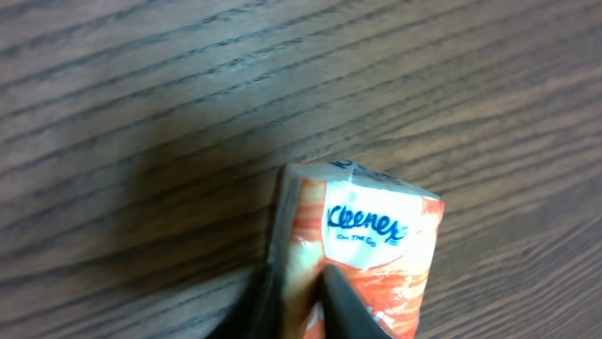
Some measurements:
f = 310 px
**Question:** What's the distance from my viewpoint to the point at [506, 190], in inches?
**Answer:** 5.3 in

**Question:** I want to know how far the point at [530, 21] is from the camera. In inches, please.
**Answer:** 5.2 in

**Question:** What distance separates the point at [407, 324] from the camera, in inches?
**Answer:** 3.5 in

